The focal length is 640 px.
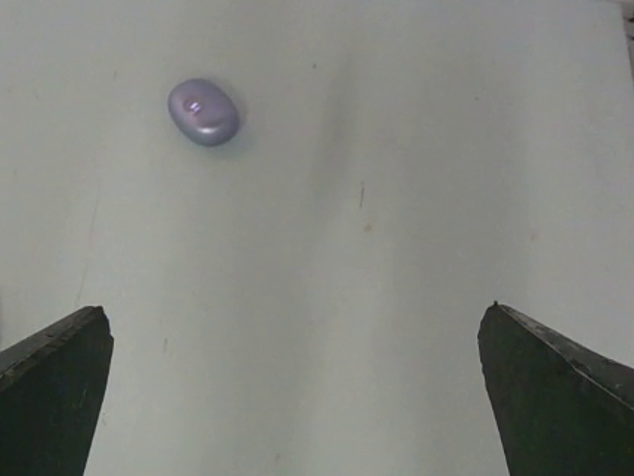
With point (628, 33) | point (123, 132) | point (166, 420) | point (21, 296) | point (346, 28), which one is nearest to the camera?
point (166, 420)

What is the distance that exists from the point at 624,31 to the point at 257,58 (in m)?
0.382

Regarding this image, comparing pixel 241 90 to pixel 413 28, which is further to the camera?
pixel 413 28

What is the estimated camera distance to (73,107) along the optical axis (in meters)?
0.521

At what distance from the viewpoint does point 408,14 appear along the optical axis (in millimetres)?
632

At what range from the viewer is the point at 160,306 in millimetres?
439

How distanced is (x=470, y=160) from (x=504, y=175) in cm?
3.0

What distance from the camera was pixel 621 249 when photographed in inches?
20.14

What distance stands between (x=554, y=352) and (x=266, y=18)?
552 millimetres

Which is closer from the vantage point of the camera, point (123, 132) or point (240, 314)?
point (240, 314)

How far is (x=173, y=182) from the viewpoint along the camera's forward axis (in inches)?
19.44

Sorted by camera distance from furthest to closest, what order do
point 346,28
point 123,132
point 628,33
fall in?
point 628,33, point 346,28, point 123,132

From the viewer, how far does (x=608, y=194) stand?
540mm

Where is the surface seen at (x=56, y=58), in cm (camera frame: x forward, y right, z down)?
(54.8, -22.8, -15.7)

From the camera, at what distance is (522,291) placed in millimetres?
480

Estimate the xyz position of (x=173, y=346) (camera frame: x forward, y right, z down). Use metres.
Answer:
(0.424, -0.097, 0.073)

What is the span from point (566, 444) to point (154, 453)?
1.090ft

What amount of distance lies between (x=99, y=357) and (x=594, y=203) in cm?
48.4

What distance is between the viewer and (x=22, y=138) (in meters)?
0.500

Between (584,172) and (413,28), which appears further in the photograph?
(413,28)

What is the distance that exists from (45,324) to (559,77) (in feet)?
1.640

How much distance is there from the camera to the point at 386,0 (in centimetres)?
64.0

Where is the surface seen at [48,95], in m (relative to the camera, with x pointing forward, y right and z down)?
(0.526, -0.226, -0.120)
